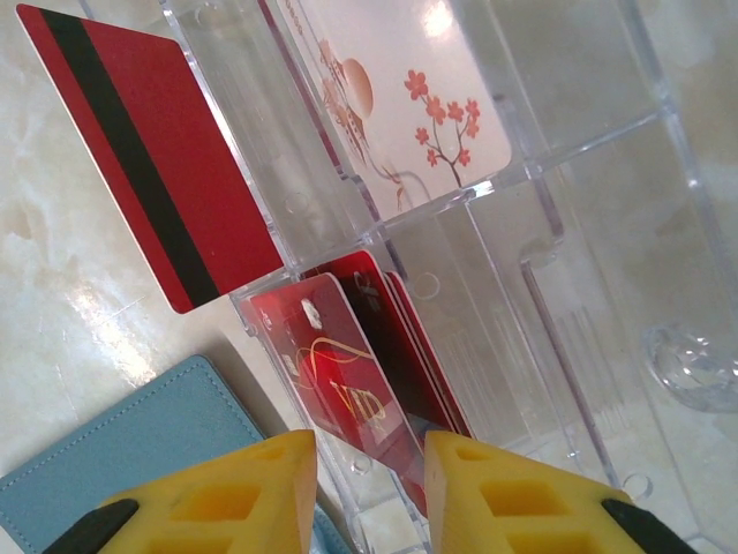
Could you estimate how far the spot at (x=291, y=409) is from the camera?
The camera is 17.5 centimeters from the spot at (x=291, y=409).
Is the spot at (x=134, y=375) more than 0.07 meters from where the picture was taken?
Yes
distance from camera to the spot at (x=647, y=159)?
16.3 centimeters from the camera.
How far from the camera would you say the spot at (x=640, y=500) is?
Depth: 18.0 centimeters.
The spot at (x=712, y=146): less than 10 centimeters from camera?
No
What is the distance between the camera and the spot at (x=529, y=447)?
Roughly 17.7 centimeters.
